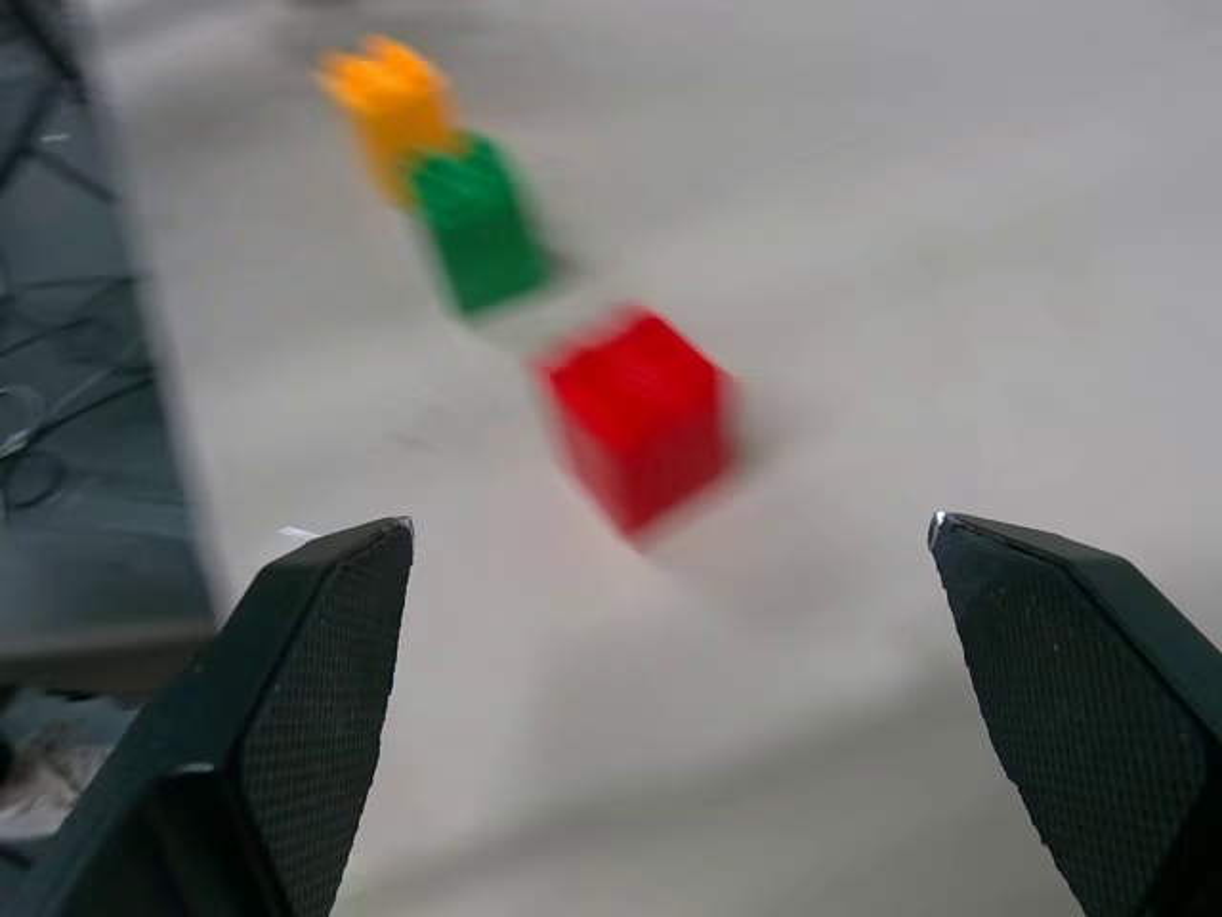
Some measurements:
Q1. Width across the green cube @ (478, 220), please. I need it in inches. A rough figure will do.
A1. 1

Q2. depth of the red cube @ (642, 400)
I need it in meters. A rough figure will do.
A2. 0.16

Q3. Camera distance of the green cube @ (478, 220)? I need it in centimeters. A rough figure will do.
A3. 21

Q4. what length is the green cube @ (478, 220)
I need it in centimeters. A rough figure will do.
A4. 4

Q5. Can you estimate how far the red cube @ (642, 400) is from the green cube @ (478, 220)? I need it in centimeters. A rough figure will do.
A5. 9

